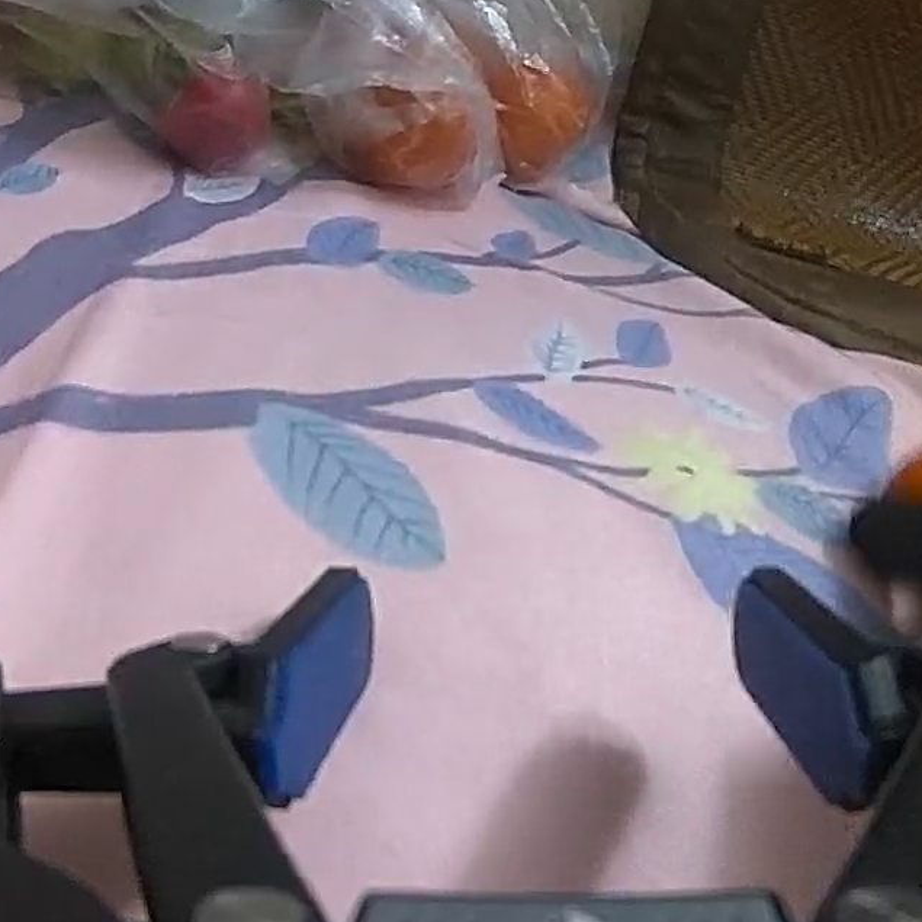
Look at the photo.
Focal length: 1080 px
to get centred horizontally in the frame, the red tomato at x=217, y=127 needs to go right.
Left/right direction to push the red tomato at x=217, y=127 to the orange tomato at x=394, y=140: right.
